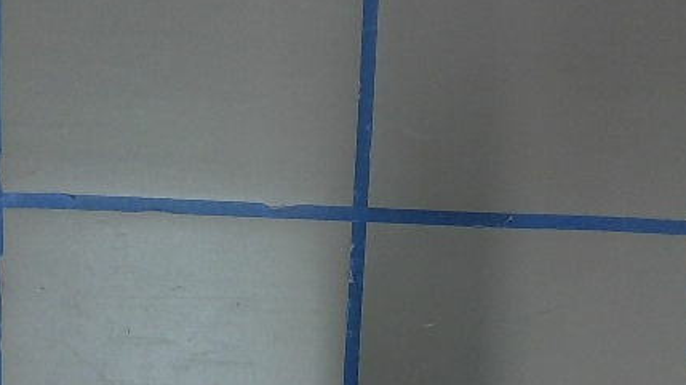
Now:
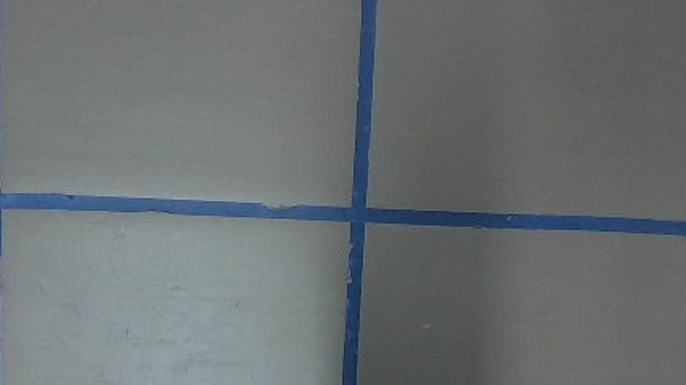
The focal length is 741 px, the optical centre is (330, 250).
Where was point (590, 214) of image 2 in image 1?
[592, 214]
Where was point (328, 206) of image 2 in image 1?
[330, 206]
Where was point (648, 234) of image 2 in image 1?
[650, 233]
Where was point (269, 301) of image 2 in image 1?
[270, 300]
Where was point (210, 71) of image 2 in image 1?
[211, 70]
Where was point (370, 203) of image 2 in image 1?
[371, 203]
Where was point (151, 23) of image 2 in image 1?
[152, 22]
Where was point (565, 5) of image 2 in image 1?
[567, 4]
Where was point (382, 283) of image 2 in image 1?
[384, 283]
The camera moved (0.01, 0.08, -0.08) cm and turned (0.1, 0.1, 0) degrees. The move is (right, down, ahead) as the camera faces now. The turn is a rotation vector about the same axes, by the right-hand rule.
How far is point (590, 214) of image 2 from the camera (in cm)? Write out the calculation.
Match in image 1: (592, 214)
Lens distortion: small
Without the rotation = (592, 214) rotated by (-0.1, -0.1, 0) degrees = (591, 215)
Disparity in x = 591 - 590 = 1 px, too small to triangulate
Estimated depth: about 50.2 cm
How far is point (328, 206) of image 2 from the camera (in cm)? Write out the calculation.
Match in image 1: (330, 206)
Lens distortion: small
Without the rotation = (330, 206) rotated by (-0.1, -0.1, 0) degrees = (329, 207)
Disparity in x = 329 - 328 = 1 px, too small to triangulate
Estimated depth: about 49.6 cm
